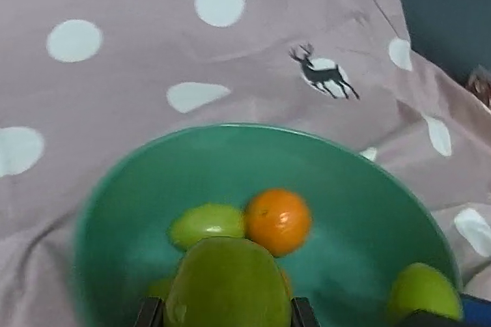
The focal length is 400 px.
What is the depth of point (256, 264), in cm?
10.9
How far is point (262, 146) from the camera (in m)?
0.273
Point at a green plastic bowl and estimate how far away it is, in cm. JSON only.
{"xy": [370, 228], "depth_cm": 26.7}
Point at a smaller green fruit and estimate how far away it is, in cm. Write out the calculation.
Location: (211, 219)
Endpoints: (169, 233), (242, 216)
Span in pixels = √((242 - 169)² + (233 - 216)²) = 75 px
Real span ≈ 5.1 cm
Depth = focal length × real span / span in pixels = 400 × 5.1 / 75 = 27.2 cm
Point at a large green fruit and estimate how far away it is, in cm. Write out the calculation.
Location: (226, 311)
Endpoints: (164, 324), (289, 324)
Span in pixels = 289 - 164 = 125 px
Real span ≈ 3.3 cm
Depth = focal length × real span / span in pixels = 400 × 3.3 / 125 = 10.6 cm
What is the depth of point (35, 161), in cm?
31.6
